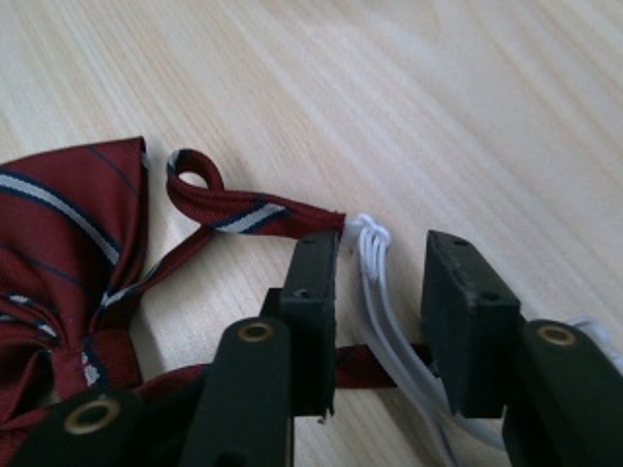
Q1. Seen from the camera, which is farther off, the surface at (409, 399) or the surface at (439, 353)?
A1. surface at (409, 399)

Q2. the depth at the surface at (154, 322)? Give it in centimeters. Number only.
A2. 12.1

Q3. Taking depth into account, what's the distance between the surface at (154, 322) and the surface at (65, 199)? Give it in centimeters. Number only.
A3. 4.2

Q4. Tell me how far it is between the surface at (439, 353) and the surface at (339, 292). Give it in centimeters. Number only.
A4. 3.8

